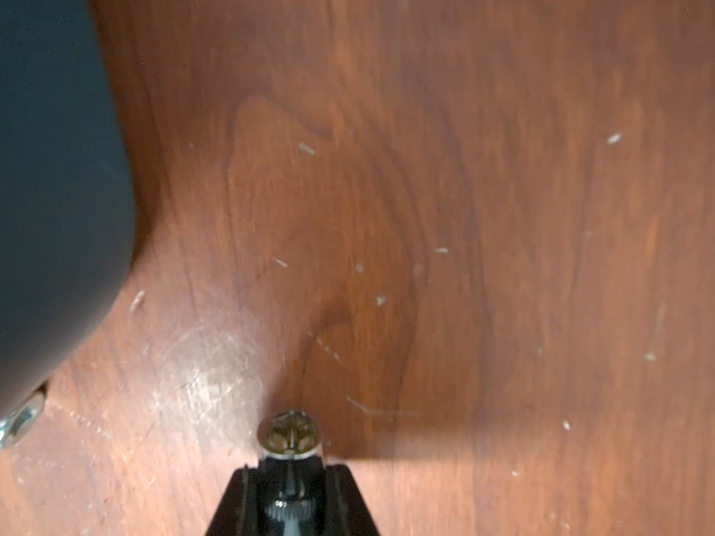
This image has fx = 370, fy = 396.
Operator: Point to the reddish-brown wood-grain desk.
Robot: [528, 180]
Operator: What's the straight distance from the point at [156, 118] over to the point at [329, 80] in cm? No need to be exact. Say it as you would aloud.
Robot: four centimetres
